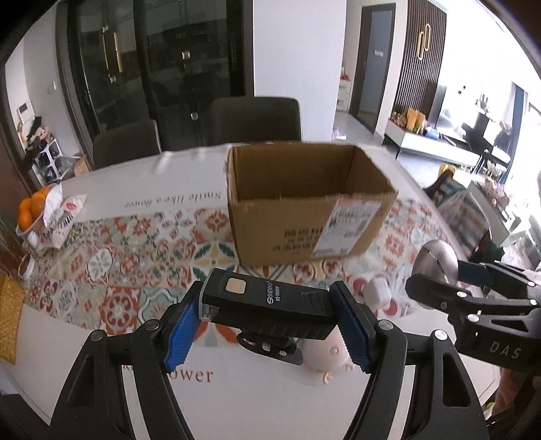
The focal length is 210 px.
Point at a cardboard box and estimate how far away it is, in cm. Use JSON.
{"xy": [301, 202], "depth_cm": 23.7}
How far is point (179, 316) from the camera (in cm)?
8.1
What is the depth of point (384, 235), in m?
0.400
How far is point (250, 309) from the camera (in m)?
0.094
